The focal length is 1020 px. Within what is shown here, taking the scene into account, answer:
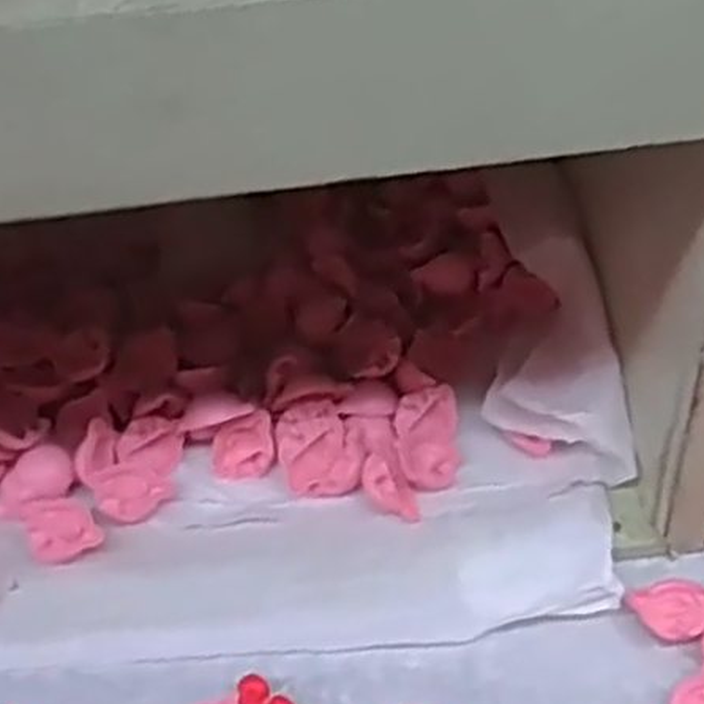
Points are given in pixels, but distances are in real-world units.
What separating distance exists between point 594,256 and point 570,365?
0.054 metres

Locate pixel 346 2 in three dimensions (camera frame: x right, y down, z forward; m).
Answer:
(-0.001, -0.088, 0.255)

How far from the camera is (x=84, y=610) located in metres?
0.451

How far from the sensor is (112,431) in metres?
0.490

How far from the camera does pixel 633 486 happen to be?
0.465 metres

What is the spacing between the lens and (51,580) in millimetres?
455

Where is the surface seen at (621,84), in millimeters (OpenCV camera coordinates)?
(75, -74, 282)

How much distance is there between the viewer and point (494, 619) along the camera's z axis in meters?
0.439

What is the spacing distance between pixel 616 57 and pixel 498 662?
260mm

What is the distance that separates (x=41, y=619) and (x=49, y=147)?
0.249m

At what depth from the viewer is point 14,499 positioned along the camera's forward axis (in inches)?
18.67

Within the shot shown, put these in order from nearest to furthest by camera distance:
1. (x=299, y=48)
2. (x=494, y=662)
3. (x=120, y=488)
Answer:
1. (x=299, y=48)
2. (x=494, y=662)
3. (x=120, y=488)

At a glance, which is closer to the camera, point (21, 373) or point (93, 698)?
point (93, 698)

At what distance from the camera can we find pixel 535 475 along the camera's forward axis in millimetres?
472

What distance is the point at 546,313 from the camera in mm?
523

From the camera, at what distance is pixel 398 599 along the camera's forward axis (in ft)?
1.479

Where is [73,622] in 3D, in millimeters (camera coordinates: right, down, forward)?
(-122, 118, 449)

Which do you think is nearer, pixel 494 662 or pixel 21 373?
pixel 494 662

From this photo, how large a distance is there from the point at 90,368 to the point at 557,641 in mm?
250

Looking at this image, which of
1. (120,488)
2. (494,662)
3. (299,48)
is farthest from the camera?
(120,488)

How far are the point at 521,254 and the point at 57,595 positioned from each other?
0.275 m

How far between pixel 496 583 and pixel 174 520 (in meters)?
0.147

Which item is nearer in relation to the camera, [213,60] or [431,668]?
[213,60]
